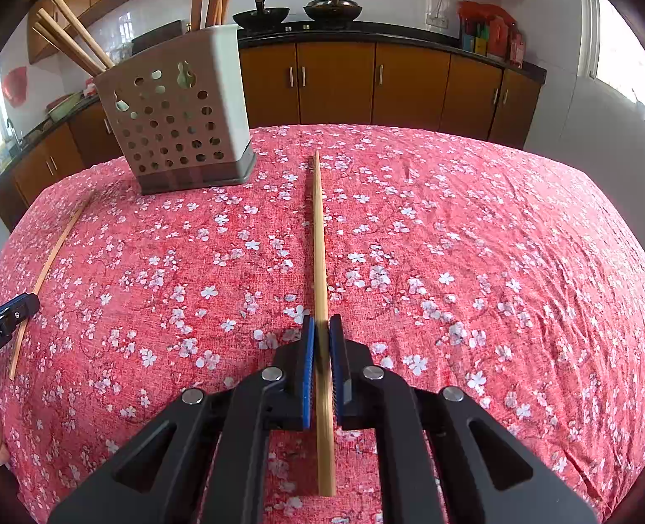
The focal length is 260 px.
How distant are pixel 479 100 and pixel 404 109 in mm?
473

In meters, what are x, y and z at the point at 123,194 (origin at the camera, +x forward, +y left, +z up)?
(0.219, 0.224, 0.075)

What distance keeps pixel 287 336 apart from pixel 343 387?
0.195 feet

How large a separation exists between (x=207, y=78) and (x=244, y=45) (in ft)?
3.670

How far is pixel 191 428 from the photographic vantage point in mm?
50

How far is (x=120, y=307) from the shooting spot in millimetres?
131

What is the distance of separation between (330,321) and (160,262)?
5.06 inches

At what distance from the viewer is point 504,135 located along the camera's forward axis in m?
1.192

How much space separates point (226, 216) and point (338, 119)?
121.8 centimetres

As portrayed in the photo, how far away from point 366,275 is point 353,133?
20.6cm

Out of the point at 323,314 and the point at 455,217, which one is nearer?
the point at 323,314

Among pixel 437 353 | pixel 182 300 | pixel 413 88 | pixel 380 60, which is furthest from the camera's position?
pixel 413 88

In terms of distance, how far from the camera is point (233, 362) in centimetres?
11.4

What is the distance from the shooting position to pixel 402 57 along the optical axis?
90.2cm

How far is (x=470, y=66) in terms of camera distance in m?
0.884

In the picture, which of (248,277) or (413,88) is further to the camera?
(413,88)

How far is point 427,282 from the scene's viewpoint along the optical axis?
0.143 metres

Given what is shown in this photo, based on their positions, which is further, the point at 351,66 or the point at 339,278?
the point at 351,66

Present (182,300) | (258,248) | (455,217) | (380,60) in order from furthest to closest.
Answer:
1. (380,60)
2. (455,217)
3. (258,248)
4. (182,300)

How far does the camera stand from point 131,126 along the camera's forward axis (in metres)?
0.154

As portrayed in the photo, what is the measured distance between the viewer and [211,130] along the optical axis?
0.172m

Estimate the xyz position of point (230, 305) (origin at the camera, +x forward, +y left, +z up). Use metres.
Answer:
(0.135, 0.051, -0.024)

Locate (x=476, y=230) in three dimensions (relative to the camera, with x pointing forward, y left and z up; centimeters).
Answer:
(17.4, -12.0, 2.5)
